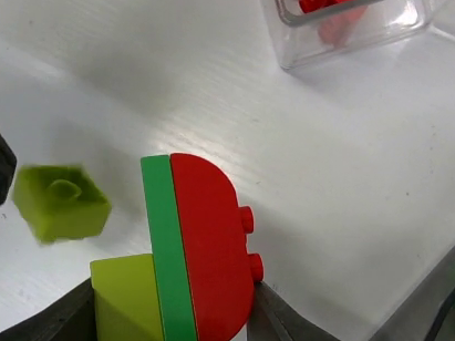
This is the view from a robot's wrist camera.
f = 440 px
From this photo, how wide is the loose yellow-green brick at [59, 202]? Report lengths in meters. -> 0.044
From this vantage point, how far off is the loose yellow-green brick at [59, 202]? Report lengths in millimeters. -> 194
